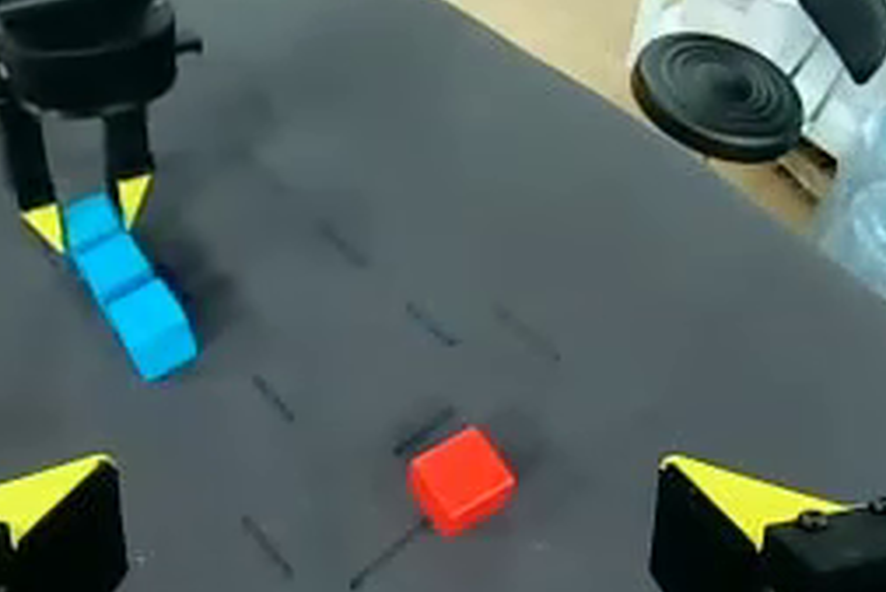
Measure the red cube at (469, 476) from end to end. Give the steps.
Physical span ~ 3.5 cm
Opposite edges: (422, 504), (498, 460)
Span in pixels = sqrt((498 - 422)**2 + (504 - 460)**2) = 88 px
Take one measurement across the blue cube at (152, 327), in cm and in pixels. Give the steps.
Physical span ~ 4.3 cm
Opposite edges: (133, 289), (174, 371)
Span in pixels = sqrt((174 - 133)**2 + (371 - 289)**2) = 92 px
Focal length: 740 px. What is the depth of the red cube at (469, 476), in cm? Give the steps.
Depth = focal length * physical span / span in pixels = 740 * 3.5 / 88 = 29.4 cm
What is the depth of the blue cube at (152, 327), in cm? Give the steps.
Depth = focal length * physical span / span in pixels = 740 * 4.3 / 92 = 34.6 cm
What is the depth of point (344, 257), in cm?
39.2
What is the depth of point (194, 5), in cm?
55.8
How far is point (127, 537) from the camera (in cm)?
27.8
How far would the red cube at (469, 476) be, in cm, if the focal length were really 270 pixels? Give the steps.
Depth = focal length * physical span / span in pixels = 270 * 3.5 / 88 = 10.7 cm
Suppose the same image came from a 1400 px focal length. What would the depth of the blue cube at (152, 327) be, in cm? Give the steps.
Depth = focal length * physical span / span in pixels = 1400 * 4.3 / 92 = 65.4 cm
